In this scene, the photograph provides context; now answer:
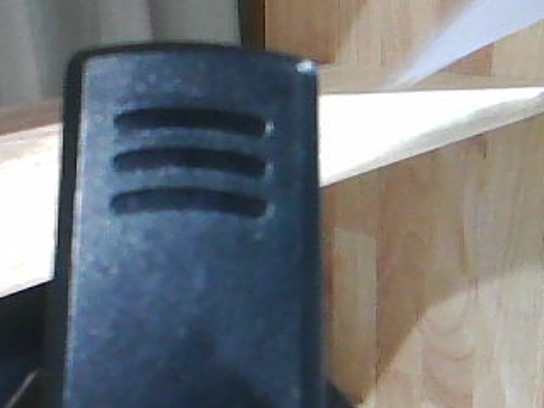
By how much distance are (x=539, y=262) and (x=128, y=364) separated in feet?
2.06

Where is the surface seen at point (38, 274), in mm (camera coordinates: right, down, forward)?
(-93, 28, 327)

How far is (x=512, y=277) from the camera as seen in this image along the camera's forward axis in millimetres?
694

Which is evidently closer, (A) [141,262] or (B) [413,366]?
(A) [141,262]

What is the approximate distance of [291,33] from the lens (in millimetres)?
776

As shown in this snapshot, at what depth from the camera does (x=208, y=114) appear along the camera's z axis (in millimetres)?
97

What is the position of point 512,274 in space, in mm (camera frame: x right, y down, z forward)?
(187, 56, 693)

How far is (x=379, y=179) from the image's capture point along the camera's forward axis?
76.4cm

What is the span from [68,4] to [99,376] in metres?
0.67

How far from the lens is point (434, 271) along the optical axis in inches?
29.47

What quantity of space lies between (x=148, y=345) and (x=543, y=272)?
629mm

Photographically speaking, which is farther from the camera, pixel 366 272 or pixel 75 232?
pixel 366 272

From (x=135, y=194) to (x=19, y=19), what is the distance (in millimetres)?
638

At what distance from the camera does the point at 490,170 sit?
67.9cm

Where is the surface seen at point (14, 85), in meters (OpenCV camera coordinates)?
(-0.217, -0.100, 0.696)

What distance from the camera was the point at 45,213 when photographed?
374 millimetres

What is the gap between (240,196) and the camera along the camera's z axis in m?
0.10

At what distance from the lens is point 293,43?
77.7cm

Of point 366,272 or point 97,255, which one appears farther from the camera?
point 366,272

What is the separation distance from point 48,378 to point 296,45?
27.78 inches
